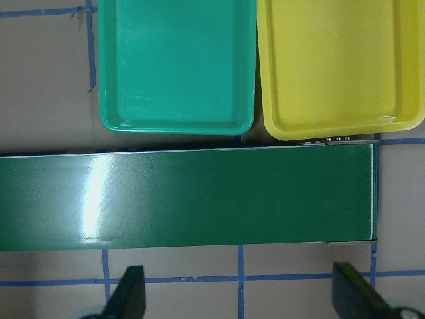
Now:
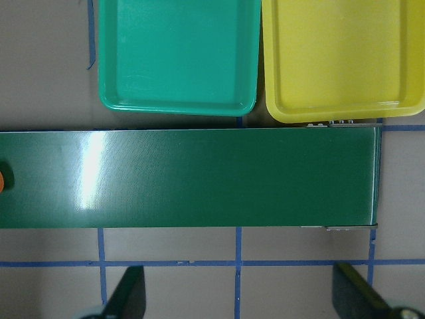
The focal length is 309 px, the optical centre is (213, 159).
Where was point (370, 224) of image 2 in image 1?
[370, 239]
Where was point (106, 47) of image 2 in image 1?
[106, 70]
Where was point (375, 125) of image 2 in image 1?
[372, 142]
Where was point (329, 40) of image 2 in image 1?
[324, 57]
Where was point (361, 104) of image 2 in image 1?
[358, 119]
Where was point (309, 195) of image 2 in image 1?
[308, 211]
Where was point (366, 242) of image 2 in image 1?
[367, 255]
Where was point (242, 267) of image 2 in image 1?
[244, 282]
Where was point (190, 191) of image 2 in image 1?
[191, 211]
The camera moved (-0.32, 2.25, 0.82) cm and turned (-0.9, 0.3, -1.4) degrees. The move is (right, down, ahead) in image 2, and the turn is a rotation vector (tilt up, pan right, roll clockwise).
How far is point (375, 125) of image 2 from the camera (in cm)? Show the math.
Match in image 1: (372, 142)
Lens distortion: small
Without the rotation = (372, 142) rotated by (0.9, -0.3, 1.4) degrees = (371, 141)
Disparity in y = 141 − 125 = 16 px
Pixels from centre = 141 − 159 = -18 px
Depth = (focal length × move down − pixels from centre × move ahead) / disparity = (309 × 2.25 − (-18) × 0.82) / 16 = (695.25 − (-14.76)) / 16 = 710.01 / 16 = 44.4 cm
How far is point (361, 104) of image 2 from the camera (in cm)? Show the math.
Match in image 1: (358, 119)
Lens distortion: small
Without the rotation = (358, 119) rotated by (0.9, -0.3, 1.4) degrees = (357, 118)
Disparity in y = 118 − 104 = 14 px
Pixels from centre = 118 − 159 = -41 px
Depth = (focal length × move down − pixels from centre × move ahead) / disparity = (309 × 2.25 − (-41) × 0.82) / 14 = (695.25 − (-33.62)) / 14 = 728.87 / 14 = 52.1 cm
